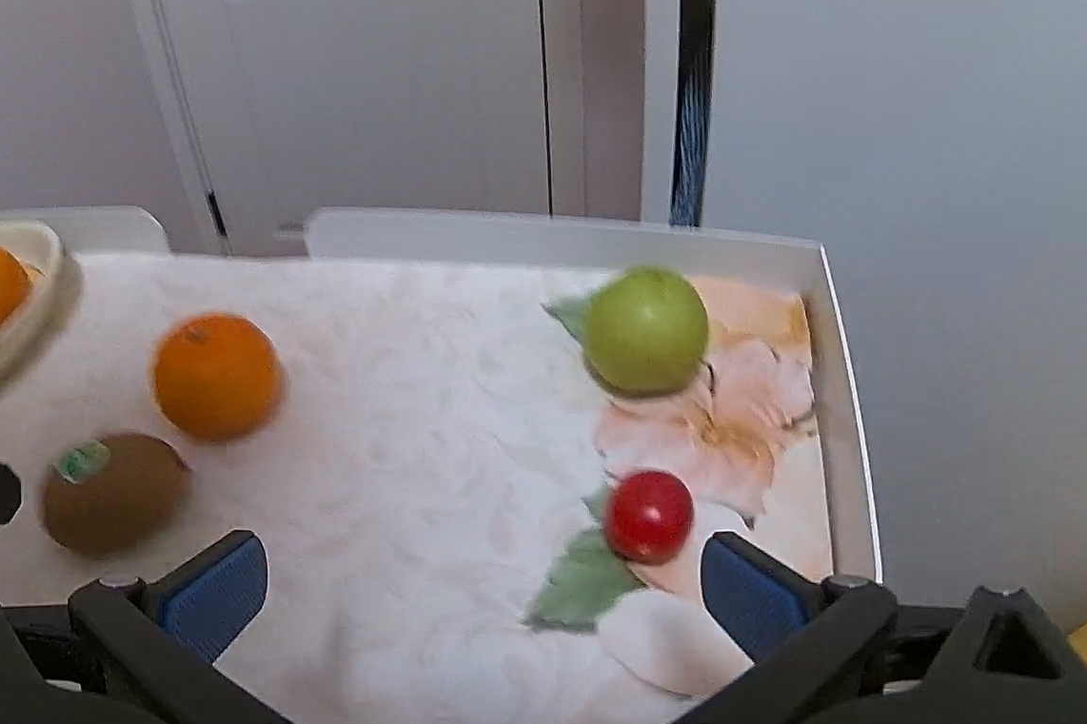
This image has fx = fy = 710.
**Wiping the photo from its right edge toward its left edge, which gets reached sooner, the orange located at (213, 367) or the small red fruit located at (647, 522)?**
The small red fruit.

**To line the orange located at (213, 367) up horizontally with the small red fruit located at (647, 522) in the image, which way should it slide, left or right?**
Right.

